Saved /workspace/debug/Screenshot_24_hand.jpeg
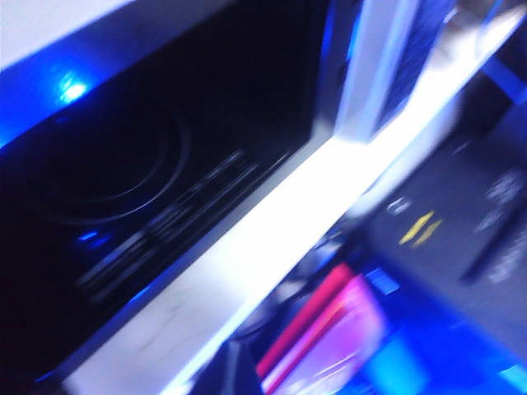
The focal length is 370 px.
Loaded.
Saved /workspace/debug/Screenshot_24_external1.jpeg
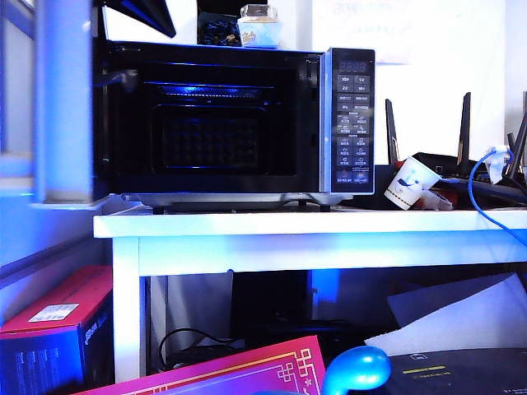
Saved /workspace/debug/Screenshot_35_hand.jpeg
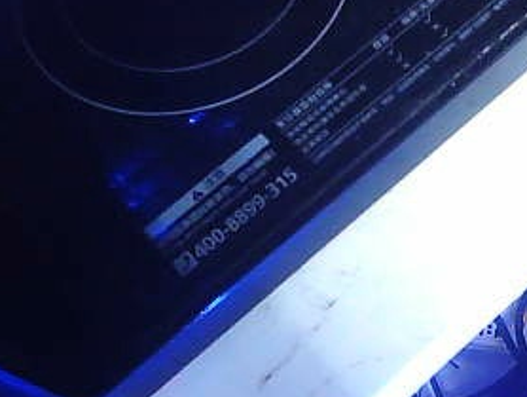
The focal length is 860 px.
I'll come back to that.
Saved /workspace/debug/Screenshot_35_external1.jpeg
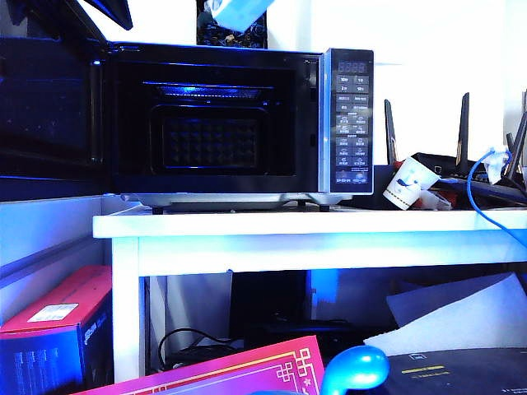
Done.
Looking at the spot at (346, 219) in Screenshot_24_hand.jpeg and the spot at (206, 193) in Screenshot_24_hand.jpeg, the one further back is the spot at (346, 219) in Screenshot_24_hand.jpeg.
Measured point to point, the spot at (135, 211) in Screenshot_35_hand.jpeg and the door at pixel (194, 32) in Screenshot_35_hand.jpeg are 85 mm apart.
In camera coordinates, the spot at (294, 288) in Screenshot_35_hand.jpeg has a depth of 385 mm.
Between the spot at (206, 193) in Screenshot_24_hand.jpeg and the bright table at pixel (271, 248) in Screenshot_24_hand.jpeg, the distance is 92 mm.
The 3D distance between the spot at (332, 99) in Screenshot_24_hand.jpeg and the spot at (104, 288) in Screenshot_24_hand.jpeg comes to 259 mm.
